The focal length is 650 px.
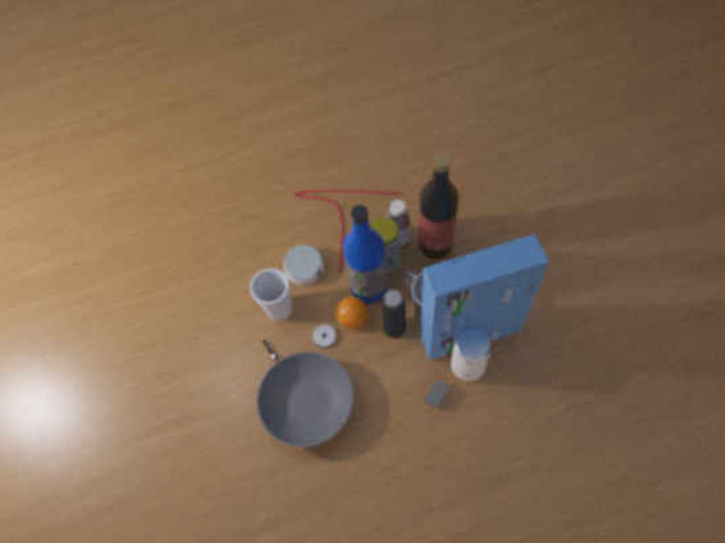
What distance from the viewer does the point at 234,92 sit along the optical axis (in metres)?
1.66

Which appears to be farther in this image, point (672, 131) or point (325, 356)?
point (672, 131)

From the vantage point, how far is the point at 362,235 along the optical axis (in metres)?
1.15

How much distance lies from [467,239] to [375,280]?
0.870ft

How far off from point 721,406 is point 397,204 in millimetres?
726

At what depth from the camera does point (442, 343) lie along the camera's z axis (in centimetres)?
123.4

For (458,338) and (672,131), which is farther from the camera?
(672,131)

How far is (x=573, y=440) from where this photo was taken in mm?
1208

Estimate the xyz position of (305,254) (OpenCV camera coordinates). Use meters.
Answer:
(-0.122, -0.037, 1.387)

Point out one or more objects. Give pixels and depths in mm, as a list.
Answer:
- bowl (305, 399): 1274 mm
- box (481, 294): 1079 mm
- can (470, 354): 1171 mm

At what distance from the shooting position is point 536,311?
1331 mm

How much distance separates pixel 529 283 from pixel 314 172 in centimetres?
63.2

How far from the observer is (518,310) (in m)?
1.20

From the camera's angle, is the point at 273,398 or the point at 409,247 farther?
the point at 409,247

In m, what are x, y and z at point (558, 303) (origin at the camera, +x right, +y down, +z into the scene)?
(0.404, 0.066, 1.335)

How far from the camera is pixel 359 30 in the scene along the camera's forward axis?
68.02 inches

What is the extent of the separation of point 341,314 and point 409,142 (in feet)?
1.61

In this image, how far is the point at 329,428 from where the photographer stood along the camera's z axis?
1.23 metres
